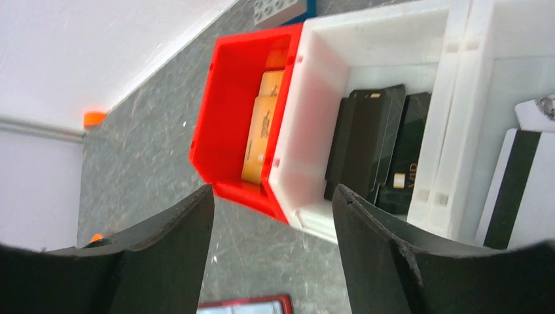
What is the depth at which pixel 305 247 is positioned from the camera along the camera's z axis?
11.53 inches

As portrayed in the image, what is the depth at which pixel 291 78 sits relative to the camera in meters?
0.237

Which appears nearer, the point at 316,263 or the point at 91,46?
the point at 316,263

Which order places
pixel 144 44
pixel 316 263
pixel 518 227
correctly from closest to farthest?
pixel 518 227 → pixel 316 263 → pixel 144 44

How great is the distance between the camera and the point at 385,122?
0.251m

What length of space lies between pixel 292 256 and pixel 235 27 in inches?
13.30

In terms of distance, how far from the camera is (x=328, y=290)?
27.0 cm

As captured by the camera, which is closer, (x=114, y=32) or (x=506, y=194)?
(x=506, y=194)

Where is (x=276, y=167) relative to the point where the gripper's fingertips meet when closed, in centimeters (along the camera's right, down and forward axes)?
(0.2, -0.9, 8.3)

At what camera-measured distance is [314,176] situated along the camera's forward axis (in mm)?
268

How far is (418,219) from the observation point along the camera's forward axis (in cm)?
16.3

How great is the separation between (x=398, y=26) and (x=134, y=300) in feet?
0.725

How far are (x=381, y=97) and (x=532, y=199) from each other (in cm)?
13.2

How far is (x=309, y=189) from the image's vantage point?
0.877 ft

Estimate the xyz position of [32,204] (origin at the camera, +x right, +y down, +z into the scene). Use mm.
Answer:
(-613, 117, 704)

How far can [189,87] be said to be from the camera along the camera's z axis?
479 mm

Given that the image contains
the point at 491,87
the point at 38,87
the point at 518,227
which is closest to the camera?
the point at 518,227

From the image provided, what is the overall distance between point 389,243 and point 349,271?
47 millimetres

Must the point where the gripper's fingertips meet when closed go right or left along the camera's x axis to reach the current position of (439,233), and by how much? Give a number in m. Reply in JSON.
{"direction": "right", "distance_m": 0.093}

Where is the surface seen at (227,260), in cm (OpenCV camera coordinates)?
(-6.2, 13.0, 36.0)

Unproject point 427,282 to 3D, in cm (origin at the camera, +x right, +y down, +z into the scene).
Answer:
(3.1, 2.5, 5.7)

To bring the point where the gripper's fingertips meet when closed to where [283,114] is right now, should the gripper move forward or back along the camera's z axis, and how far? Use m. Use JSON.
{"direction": "forward", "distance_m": 0.087}

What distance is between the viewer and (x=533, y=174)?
0.186 meters

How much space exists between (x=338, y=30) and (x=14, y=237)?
0.850 m

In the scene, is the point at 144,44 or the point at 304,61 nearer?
the point at 304,61

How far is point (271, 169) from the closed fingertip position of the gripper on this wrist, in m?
0.086

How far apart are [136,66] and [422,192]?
59.5 centimetres
